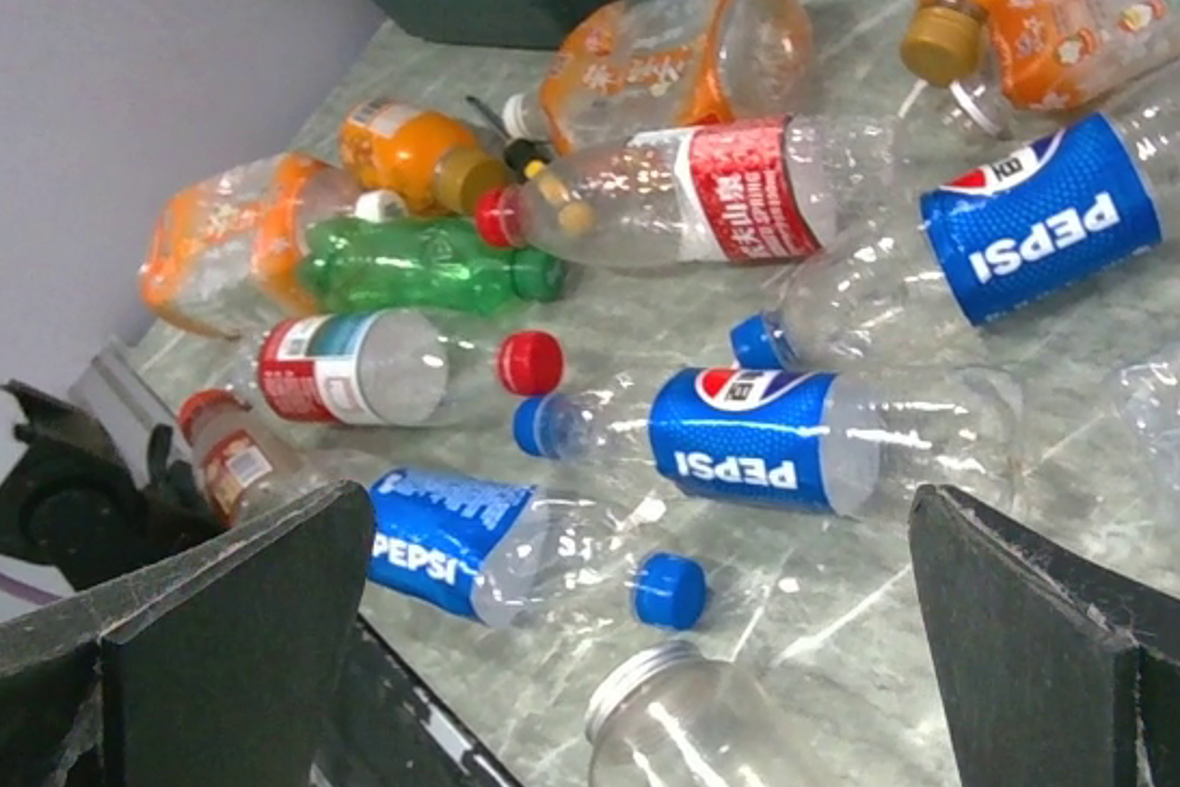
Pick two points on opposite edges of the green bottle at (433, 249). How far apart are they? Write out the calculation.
True span ~ 4.8 cm
Edges: (432, 305), (434, 218)
Span in the image = sqrt((434 - 432)**2 + (305 - 218)**2) = 87 px
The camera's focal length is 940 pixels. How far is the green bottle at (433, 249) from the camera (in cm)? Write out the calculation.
Distance = focal length * true span / span in the image = 940 * 4.8 / 87 = 51.9 cm
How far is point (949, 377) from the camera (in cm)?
33.7
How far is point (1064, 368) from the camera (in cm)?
37.1
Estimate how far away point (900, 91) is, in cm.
47.8
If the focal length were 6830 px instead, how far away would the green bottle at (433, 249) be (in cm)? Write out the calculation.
Distance = focal length * true span / span in the image = 6830 * 4.8 / 87 = 376.8 cm
